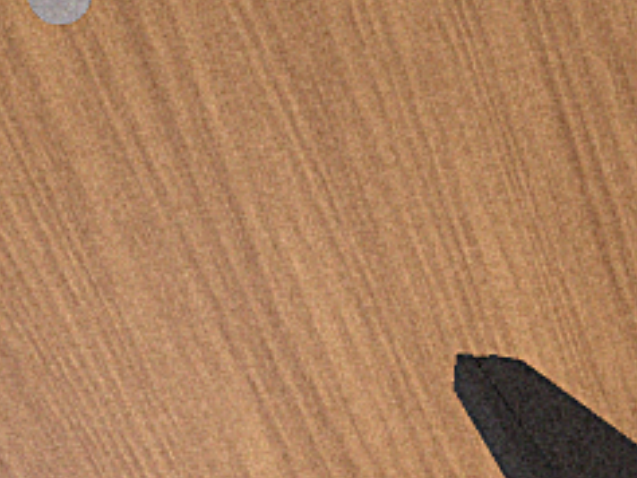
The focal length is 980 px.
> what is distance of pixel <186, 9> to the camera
11.3 inches.
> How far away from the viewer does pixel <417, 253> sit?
13.2 inches.
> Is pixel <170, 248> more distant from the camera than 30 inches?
No.
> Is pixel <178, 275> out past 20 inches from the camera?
No.
